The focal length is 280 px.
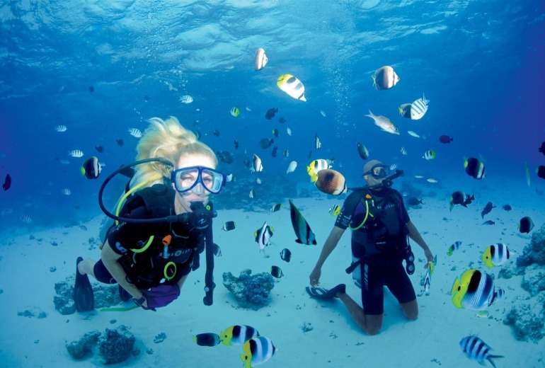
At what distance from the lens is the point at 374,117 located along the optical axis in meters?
5.56

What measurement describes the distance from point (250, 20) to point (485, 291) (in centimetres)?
2062

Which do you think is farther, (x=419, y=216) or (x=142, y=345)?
(x=419, y=216)

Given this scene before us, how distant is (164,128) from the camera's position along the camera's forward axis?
3861 millimetres

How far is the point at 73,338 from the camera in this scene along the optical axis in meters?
6.45

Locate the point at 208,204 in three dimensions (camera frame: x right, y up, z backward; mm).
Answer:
(-821, -268, -3635)

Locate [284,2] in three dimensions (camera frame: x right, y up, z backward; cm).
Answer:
(78, 1143, -1784)

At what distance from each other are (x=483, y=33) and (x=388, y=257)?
30849 millimetres

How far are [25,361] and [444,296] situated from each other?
953cm

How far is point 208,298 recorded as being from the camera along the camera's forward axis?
3658mm

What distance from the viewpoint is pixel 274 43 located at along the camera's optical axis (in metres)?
23.2

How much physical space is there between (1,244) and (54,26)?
14.1 m

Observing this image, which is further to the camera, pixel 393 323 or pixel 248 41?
pixel 248 41

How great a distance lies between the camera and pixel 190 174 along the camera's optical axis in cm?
331

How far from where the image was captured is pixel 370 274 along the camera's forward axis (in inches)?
231

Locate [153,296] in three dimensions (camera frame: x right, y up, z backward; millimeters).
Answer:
(-1383, -1317, -3309)

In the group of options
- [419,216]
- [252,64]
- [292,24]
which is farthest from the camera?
[252,64]

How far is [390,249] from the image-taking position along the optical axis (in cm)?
568

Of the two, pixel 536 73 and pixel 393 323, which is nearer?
pixel 393 323

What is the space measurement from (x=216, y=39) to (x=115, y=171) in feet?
69.3

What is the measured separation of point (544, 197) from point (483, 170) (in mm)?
22234

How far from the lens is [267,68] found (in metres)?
27.8

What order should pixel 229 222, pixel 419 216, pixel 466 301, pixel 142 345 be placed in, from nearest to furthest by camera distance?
pixel 466 301 < pixel 142 345 < pixel 229 222 < pixel 419 216
